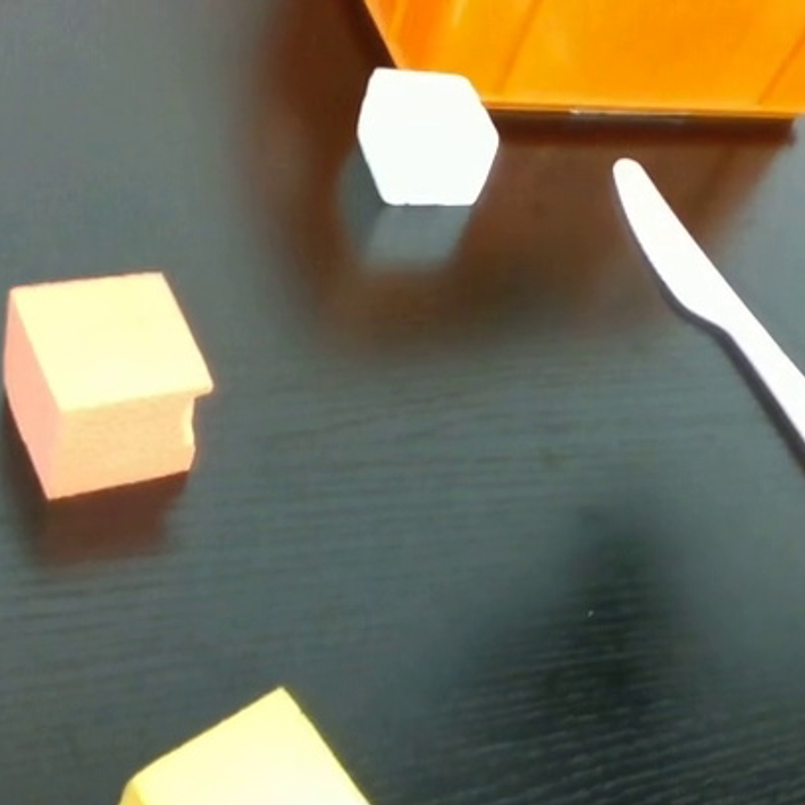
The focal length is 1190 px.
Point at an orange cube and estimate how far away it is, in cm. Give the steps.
Pixel: (107, 374)
Opposite edges: (87, 279), (128, 483)
Span in pixels = √((128 - 87)² + (483 - 279)²) = 208 px
Actual span ≈ 5.1 cm
Depth = focal length × actual span / span in pixels = 1190 × 5.1 / 208 = 29.2 cm
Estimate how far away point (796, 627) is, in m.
0.363
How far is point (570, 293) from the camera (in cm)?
41.6
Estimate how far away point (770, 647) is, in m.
0.355
